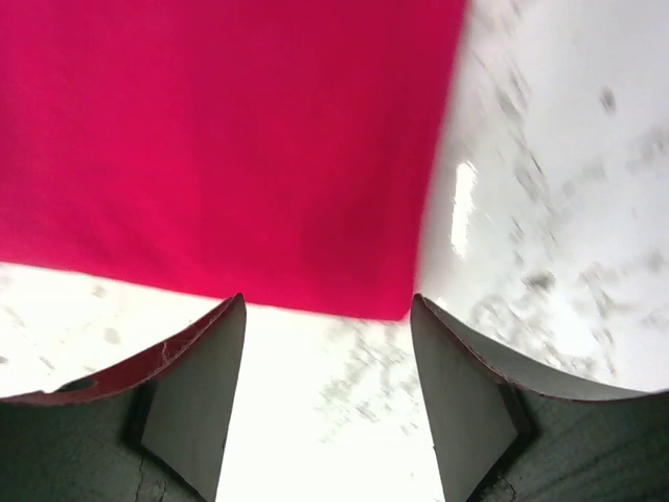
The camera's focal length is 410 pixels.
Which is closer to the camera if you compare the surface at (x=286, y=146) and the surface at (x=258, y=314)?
The surface at (x=286, y=146)
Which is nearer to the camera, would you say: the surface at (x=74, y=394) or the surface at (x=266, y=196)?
The surface at (x=74, y=394)
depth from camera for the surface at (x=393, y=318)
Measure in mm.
202 millimeters
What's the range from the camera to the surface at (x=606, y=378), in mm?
208 millimeters
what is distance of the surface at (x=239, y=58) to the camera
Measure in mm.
183 millimeters
